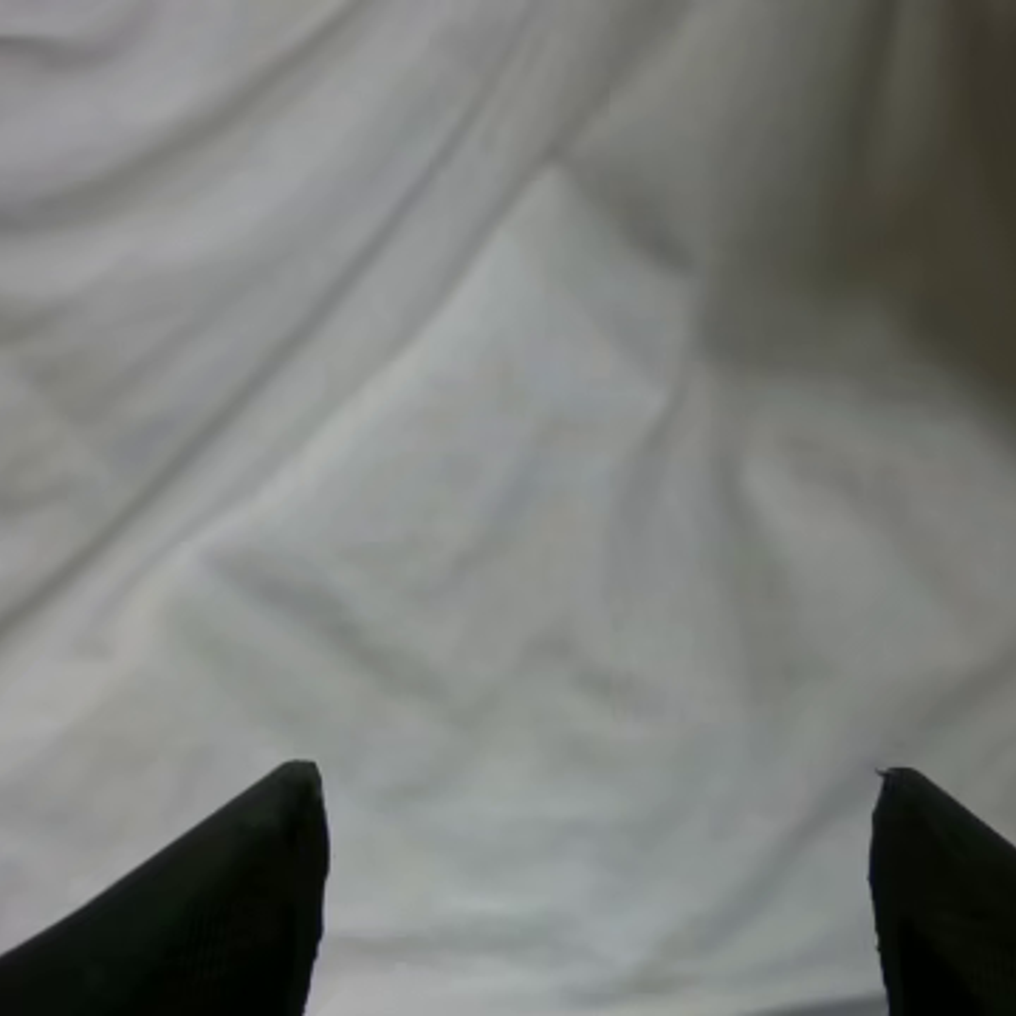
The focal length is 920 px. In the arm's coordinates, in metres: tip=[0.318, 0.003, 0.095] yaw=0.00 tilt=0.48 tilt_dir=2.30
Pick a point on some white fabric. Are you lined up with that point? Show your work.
White fabric: at (537, 407)
Spot straight below the gripper: (765, 633)
Gap right in the picture ≈ -0.052 m
Gap up in the picture ≈ 0.048 m
Picture right, in the arm's axes = (cos(yaw), sin(yaw)) = (cos(0.00), sin(0.00)) = (1.000, 0.000)
Picture up, in the arm's axes = (-sin(yaw), cos(yaw)) = (0.000, 1.000)
Move = gap right * picture right + gap up * picture up = -0.052 * (1.000, 0.000) + 0.048 * (0.000, 1.000) = (-0.052, 0.048) m
Goal = tip + move = (0.318, 0.003) + (-0.052, 0.048) = (0.266, 0.051) m
Distance to move = sqrt((-0.052)^2 + 0.048^2) = 0.071 m
Lined up (within 0.02 m)? 0.071 >= 0.02, so no
